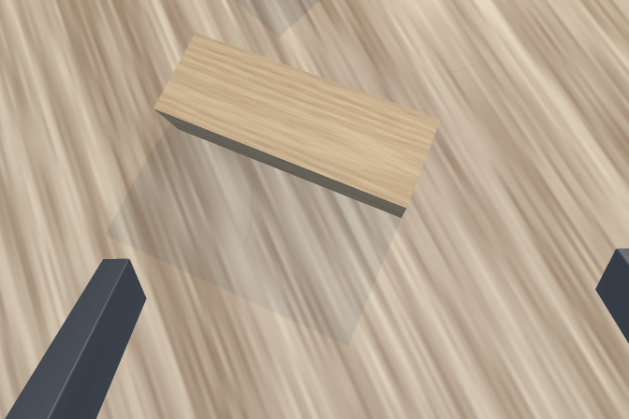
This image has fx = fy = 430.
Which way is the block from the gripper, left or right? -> left
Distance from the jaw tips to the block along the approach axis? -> 2.6 inches
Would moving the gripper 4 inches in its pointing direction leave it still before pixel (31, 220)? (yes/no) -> no
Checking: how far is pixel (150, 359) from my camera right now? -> 5.8 inches
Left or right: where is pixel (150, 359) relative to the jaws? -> left
